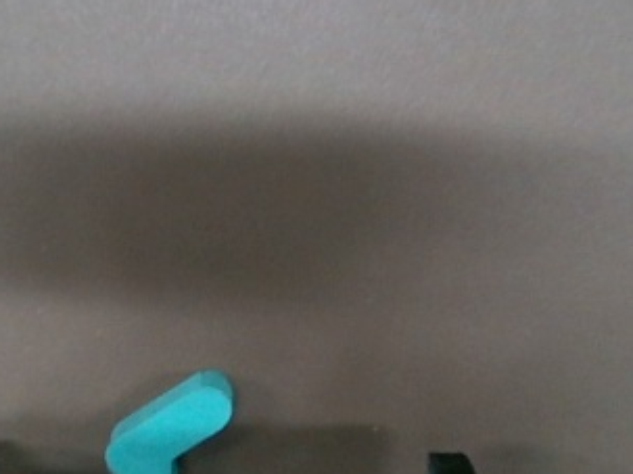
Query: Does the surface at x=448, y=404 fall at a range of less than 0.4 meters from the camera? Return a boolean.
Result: True
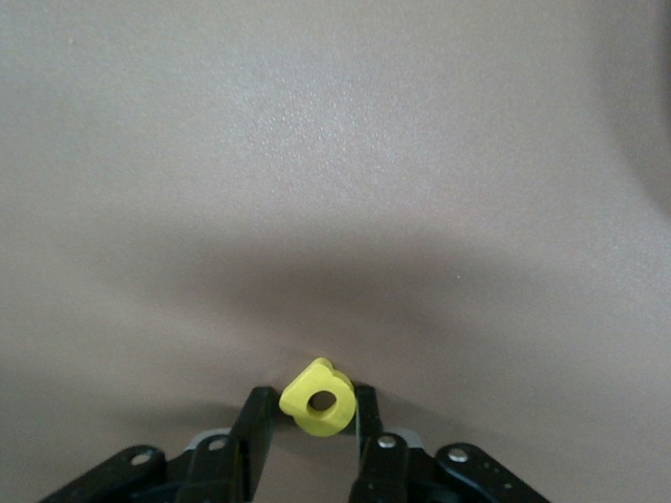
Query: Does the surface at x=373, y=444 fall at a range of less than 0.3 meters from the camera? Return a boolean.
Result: True
